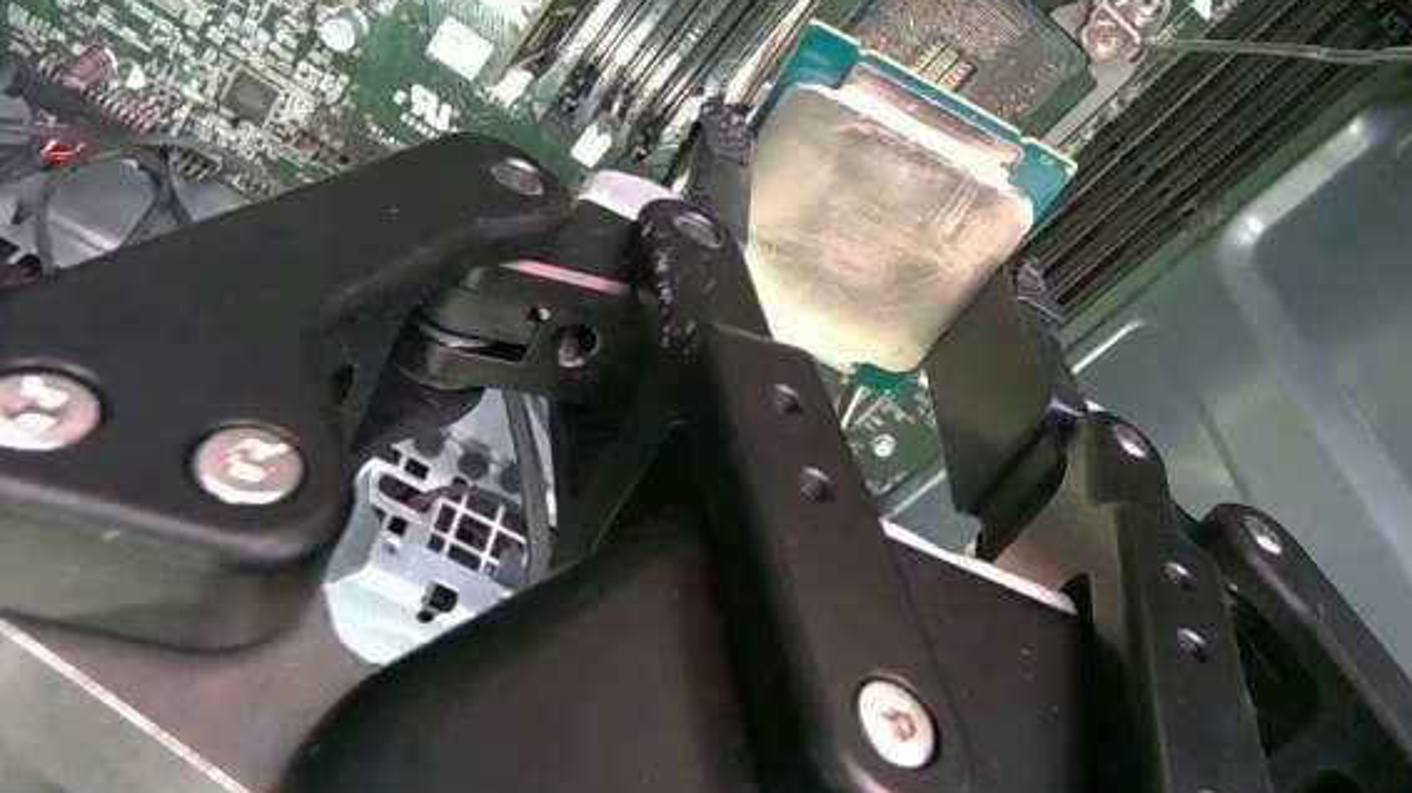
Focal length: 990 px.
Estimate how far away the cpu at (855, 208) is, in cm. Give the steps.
Physical span ≈ 4.1 cm
Endpoints: (751, 150), (983, 281)
Apparent span = √((983 − 751)² + (281 − 150)²) = 266 px
Depth = focal length × physical span ÷ apparent span = 990 × 4.1 ÷ 266 = 15.3 cm
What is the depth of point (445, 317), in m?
0.10
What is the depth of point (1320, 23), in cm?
23.4
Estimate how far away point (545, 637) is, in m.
0.06
